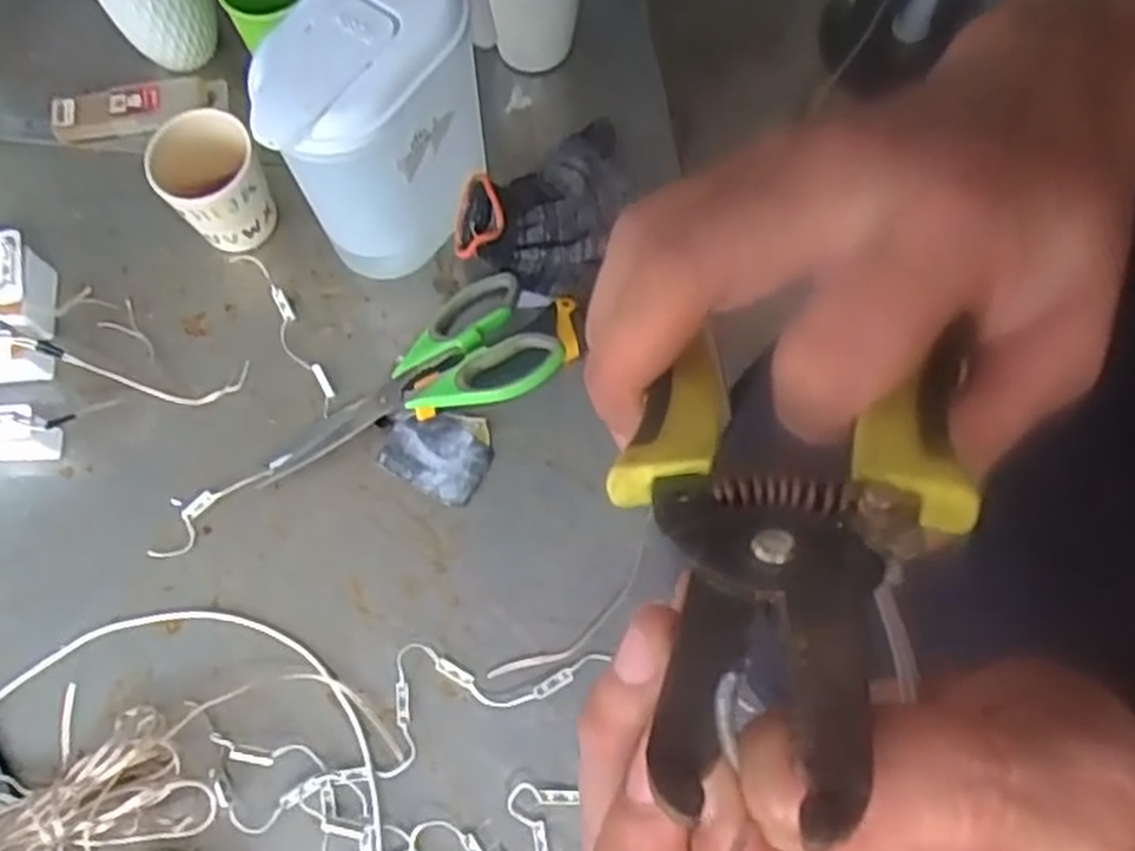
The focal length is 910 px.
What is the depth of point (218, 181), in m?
0.61
